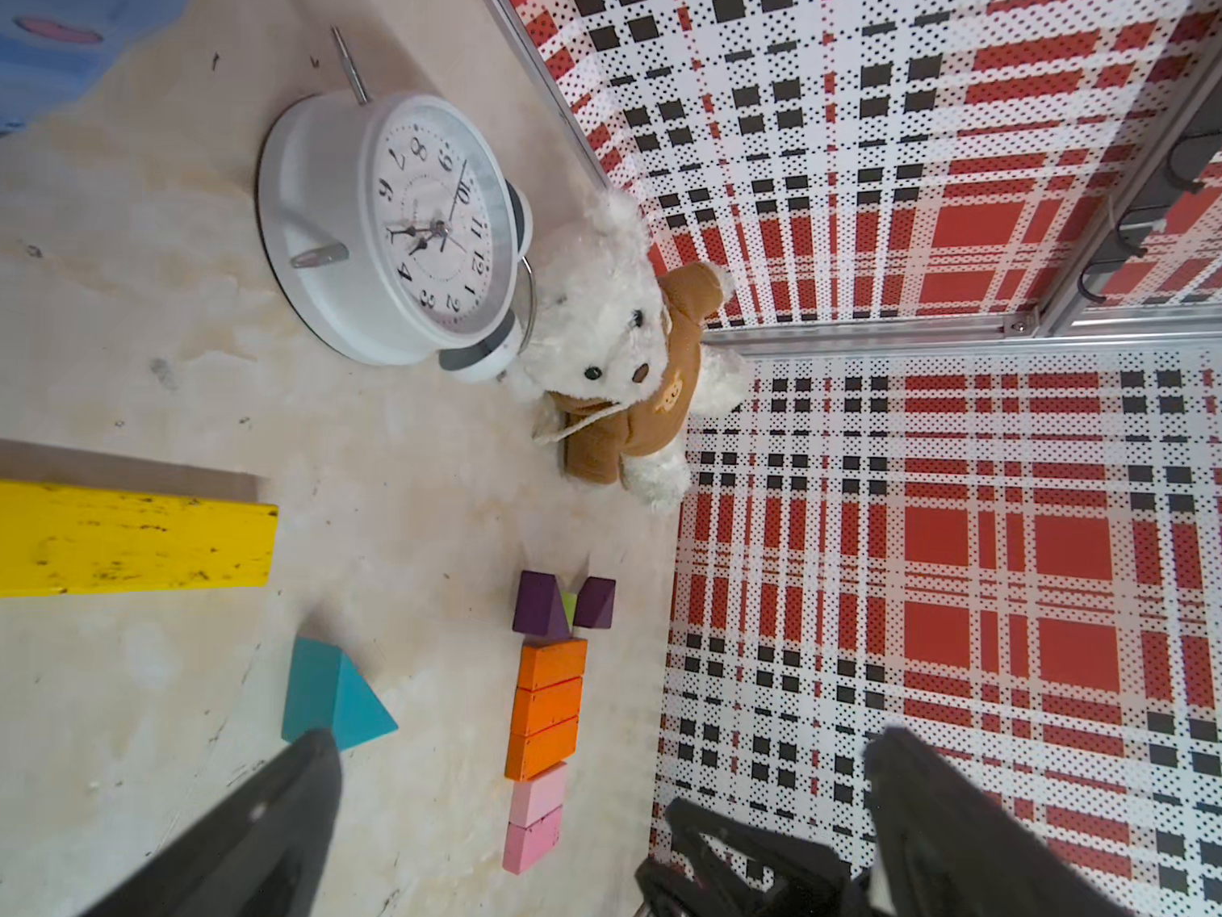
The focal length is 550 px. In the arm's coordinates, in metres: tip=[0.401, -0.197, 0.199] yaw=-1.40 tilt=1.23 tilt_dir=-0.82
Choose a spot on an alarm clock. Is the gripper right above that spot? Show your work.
Alarm clock: pixel (392, 222)
Where the gripper would land: (52, 647)
Gap right in the picture: about 0.079 m
Gap up in the picture: about 0.150 m
Picture right, in the arm's axes = (cos(yaw), sin(yaw)) = (cos(-1.40), sin(-1.40)) = (0.170, -0.985)
Picture up, in the arm's axes = (-sin(yaw), cos(yaw)) = (0.985, 0.170)
Move = gap right * picture right + gap up * picture up = 0.079 * (0.170, -0.985) + 0.150 * (0.985, 0.170) = (0.161, -0.052) m
Goal = tip + move = (0.401, -0.197) + (0.161, -0.052) = (0.562, -0.249) m
Length of the move = sqrt(0.161^2 + (-0.052)^2) = 0.169 m
Lined up (within 0.02 m)? 0.169 >= 0.02, so no
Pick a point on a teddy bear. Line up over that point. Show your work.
Teddy bear: pixel (623, 366)
Where the gripper would land: (52, 647)
Gap right in the picture: about 0.243 m
Gap up in the picture: about 0.121 m
Picture right, in the arm's axes = (cos(yaw), sin(yaw)) = (cos(-1.40), sin(-1.40)) = (0.170, -0.985)
Picture up, in the arm's axes = (-sin(yaw), cos(yaw)) = (0.985, 0.170)
Move = gap right * picture right + gap up * picture up = 0.243 * (0.170, -0.985) + 0.121 * (0.985, 0.170) = (0.160, -0.219) m
Goal = tip + move = (0.401, -0.197) + (0.160, -0.219) = (0.561, -0.416) m
Length of the move = sqrt(0.160^2 + (-0.219)^2) = 0.271 m
Lined up before the move (within 0.02 m)? 0.271 >= 0.02, so no
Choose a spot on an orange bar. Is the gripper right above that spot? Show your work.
Orange bar: pixel (542, 706)
Where the gripper would land: (52, 647)
Gap right in the picture: about 0.281 m
Gap up in the picture: about -0.106 m
Picture right, in the arm's axes = (cos(yaw), sin(yaw)) = (cos(-1.40), sin(-1.40)) = (0.170, -0.985)
Picture up, in the arm's axes = (-sin(yaw), cos(yaw)) = (0.985, 0.170)
Move = gap right * picture right + gap up * picture up = 0.281 * (0.170, -0.985) + (-0.106) * (0.985, 0.170) = (-0.057, -0.295) m
Goal = tip + move = (0.401, -0.197) + (-0.057, -0.295) = (0.344, -0.492) m
Length of the move = sqrt((-0.057)^2 + (-0.295)^2) = 0.300 m
Lined up (within 0.02 m)? 0.300 >= 0.02, so no
